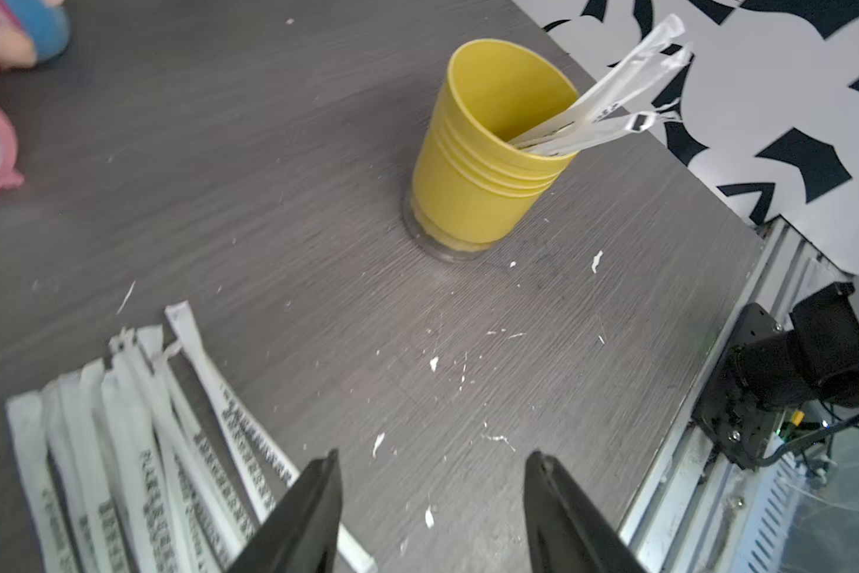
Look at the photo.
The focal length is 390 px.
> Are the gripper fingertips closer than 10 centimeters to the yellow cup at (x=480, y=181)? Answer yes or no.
No
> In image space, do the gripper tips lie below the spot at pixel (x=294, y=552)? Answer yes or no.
No
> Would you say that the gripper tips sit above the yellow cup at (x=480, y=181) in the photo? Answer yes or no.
No
